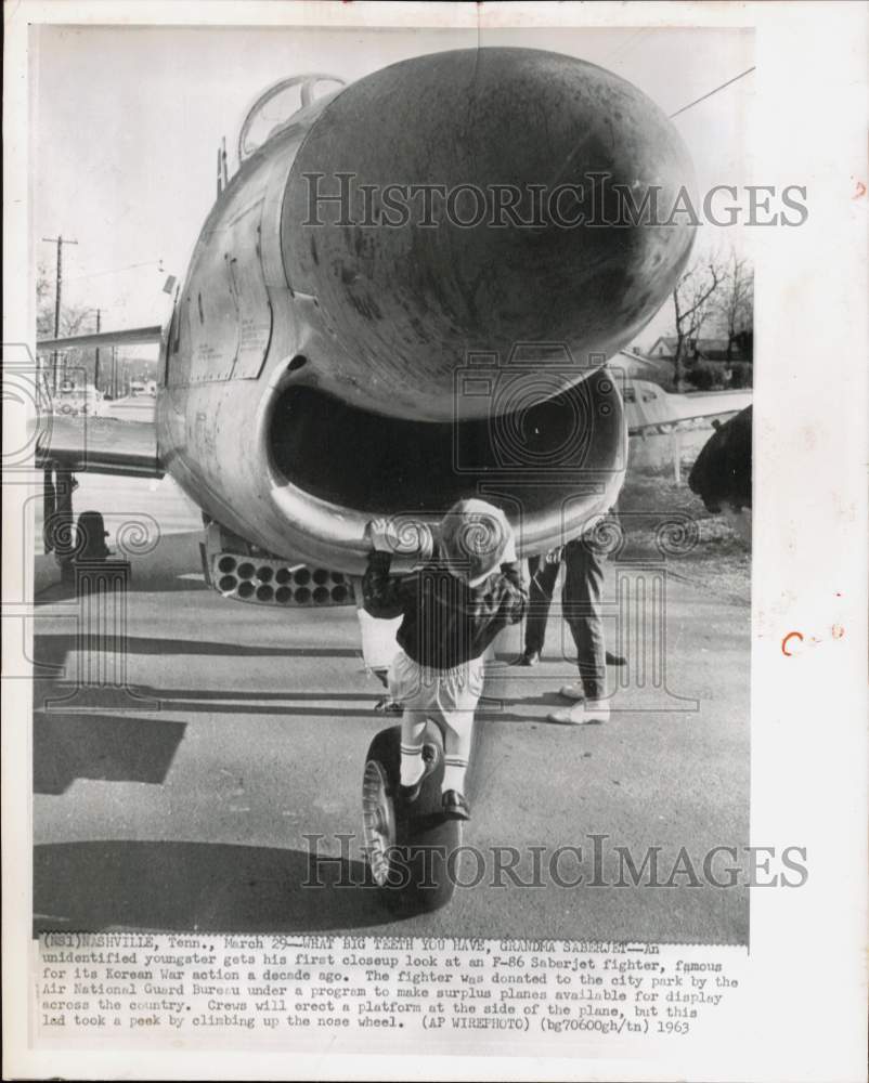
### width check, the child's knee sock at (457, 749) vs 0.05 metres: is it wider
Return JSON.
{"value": true}

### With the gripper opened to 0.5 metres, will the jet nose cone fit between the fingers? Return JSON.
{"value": false}

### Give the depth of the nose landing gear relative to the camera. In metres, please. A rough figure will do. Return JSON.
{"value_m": 3.8}

